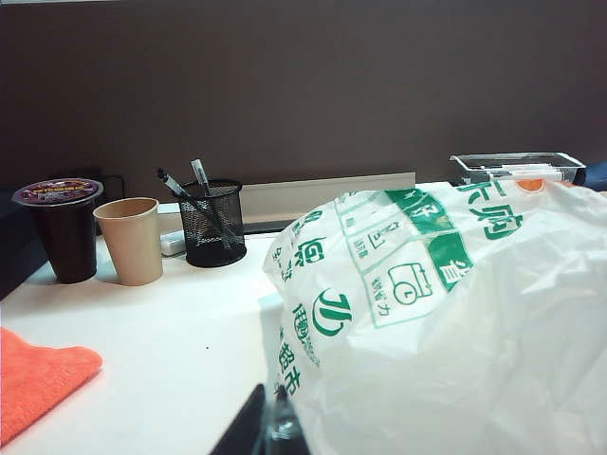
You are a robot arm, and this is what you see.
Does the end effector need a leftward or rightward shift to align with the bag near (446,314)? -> Easy: right.
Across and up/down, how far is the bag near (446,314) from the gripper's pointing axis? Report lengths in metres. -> Shift 0.071 m right and 0.052 m down.
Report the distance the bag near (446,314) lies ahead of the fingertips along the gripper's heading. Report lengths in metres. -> 0.092 m ahead.
